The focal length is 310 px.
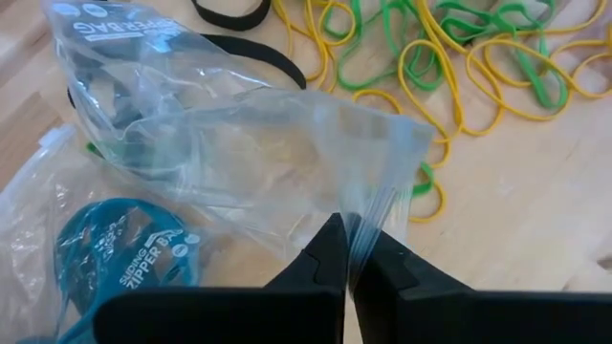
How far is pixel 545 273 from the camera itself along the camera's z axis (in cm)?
18.1

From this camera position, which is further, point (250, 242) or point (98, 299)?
point (250, 242)

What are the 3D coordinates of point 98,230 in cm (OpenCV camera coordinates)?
(-11.9, 3.2, 17.2)

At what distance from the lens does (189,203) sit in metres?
0.201

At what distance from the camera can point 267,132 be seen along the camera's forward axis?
0.655ft

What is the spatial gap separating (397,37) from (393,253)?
18.7 cm

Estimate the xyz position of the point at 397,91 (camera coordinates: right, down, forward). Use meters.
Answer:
(0.059, -0.056, 0.207)

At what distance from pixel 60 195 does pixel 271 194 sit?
143mm

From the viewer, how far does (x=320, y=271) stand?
6.4 cm

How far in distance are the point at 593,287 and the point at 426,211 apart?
10.2cm

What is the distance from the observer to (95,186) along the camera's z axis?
0.206 metres

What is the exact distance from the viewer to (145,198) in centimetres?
20.2

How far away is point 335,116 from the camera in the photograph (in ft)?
0.636

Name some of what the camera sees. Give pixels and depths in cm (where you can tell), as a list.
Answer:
- clear plastic bag [240, 143]
- blue zipper label [116, 258]: 16.2 cm

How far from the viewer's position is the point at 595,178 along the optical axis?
0.189 meters

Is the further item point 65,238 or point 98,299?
point 65,238

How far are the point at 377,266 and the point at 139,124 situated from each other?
17.0 cm

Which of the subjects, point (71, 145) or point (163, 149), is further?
point (71, 145)
